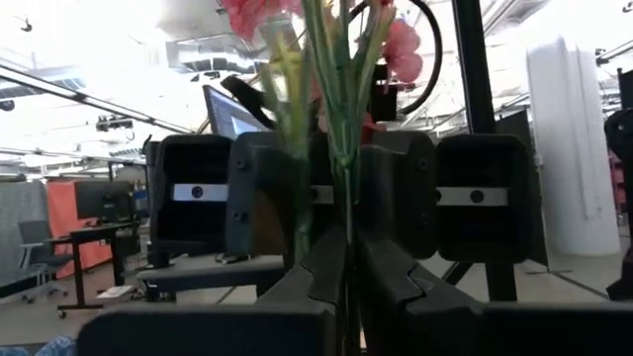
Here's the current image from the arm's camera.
far object point (21, 141) vs point (110, 78) = point (21, 141)
point (45, 268) camera depth = 4.5 meters
distance point (69, 76) to point (21, 141) = 1.8 meters
camera range to point (111, 291) = 3.8 meters
camera depth of point (568, 264) = 3.4 meters
point (69, 76) or point (490, 254) in front = point (490, 254)
3D distance between point (568, 264) and point (45, 268) = 6.7 meters
true distance point (490, 254) to point (110, 78) = 4.6 meters
